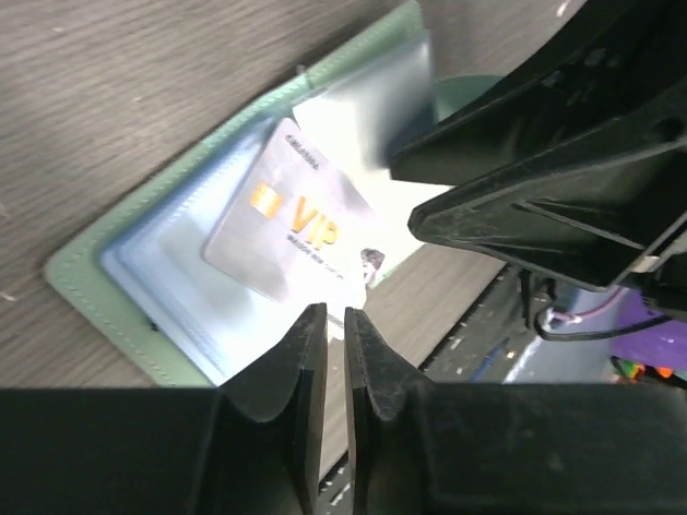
- the silver VIP card located at (285,243) approach depth from the gripper tips (centimetres): 3.0
- the silver VIP card located at (285,243) offset left or right of the gripper (centimetres): left 1.7
